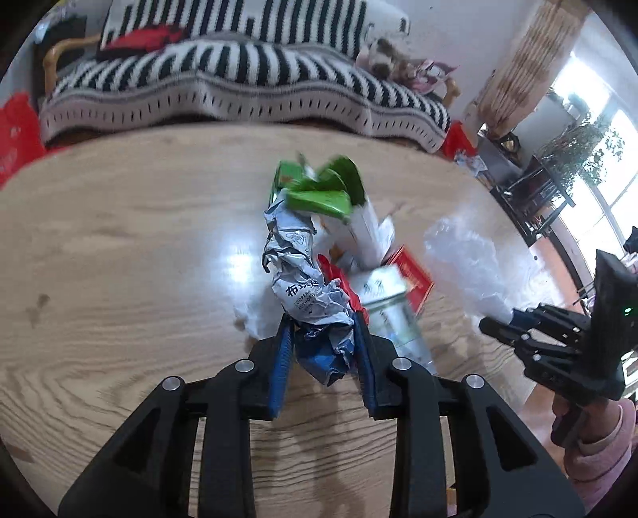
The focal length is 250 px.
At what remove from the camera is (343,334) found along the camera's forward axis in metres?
0.108

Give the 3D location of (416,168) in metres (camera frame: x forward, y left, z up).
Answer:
(0.436, -0.192, 0.178)

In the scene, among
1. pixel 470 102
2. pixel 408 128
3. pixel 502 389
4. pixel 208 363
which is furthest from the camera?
pixel 470 102

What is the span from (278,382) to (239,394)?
16 millimetres

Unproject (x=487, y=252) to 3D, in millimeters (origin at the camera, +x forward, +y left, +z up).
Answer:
(157, -129, 5)

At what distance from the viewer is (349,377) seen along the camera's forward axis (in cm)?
18.2

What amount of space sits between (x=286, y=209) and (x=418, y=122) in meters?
0.977

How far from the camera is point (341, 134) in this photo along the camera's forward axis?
41.2cm

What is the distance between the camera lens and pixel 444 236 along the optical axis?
0.166m

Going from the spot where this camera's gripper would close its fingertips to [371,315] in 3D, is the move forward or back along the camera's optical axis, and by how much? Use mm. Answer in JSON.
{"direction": "forward", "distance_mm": 51}

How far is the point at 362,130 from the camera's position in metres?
0.767

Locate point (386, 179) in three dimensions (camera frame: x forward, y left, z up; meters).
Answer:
(0.366, -0.105, 0.126)

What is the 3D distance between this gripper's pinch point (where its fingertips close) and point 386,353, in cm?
5.1

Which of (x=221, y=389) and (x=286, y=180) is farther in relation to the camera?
(x=286, y=180)

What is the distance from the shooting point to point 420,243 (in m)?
0.304

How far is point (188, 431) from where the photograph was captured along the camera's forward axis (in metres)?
0.055

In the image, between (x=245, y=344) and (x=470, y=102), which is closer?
(x=245, y=344)

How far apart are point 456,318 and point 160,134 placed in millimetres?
476

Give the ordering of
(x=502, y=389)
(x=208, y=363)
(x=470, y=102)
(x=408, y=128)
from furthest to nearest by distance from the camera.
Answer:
(x=470, y=102), (x=408, y=128), (x=502, y=389), (x=208, y=363)

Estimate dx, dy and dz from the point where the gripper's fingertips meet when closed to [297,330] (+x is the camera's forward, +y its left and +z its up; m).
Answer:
(-0.017, 0.010, 0.001)

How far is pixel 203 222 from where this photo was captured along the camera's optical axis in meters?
0.220

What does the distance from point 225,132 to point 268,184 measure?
0.452 ft

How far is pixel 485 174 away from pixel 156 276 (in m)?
2.798

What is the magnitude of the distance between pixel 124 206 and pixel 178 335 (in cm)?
15.9

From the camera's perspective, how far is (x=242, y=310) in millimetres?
187

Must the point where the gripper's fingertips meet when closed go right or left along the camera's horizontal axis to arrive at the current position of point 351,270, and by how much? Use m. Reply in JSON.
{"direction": "right", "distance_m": 0.024}

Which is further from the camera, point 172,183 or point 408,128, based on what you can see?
point 408,128
